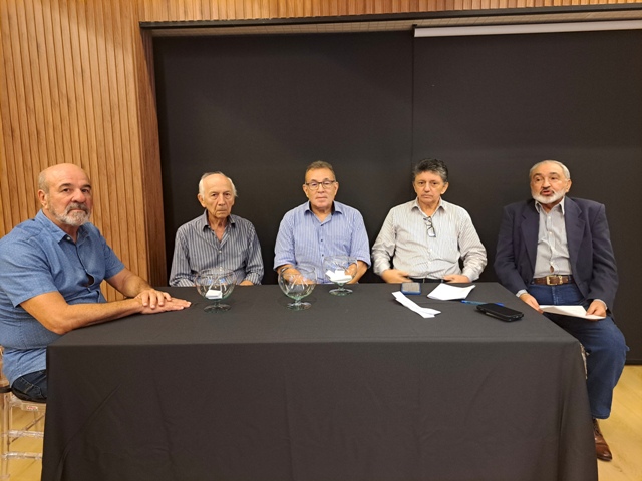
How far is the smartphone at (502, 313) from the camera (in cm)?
158.5
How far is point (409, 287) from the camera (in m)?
1.956
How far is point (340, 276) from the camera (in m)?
1.907
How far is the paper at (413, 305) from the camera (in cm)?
167.9
